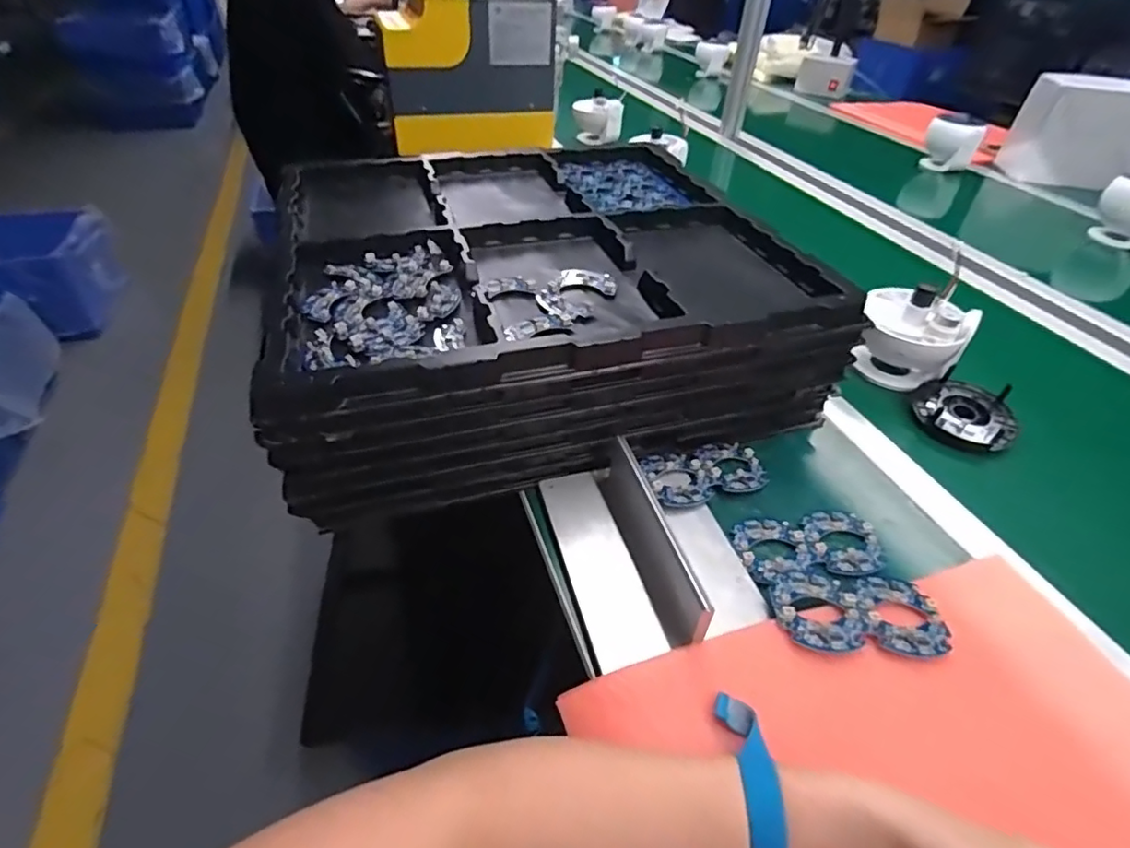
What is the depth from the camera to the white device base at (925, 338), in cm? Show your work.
Edge pixels: (862, 333), (975, 333)
True size across the line of sight ≈ 13.6 cm
Apparent size = 975 − 862 = 113 px
Focal length ≈ 570 px
Depth = focal length × true size ÷ apparent size = 570 × 13.6 ÷ 113 = 68.6 cm
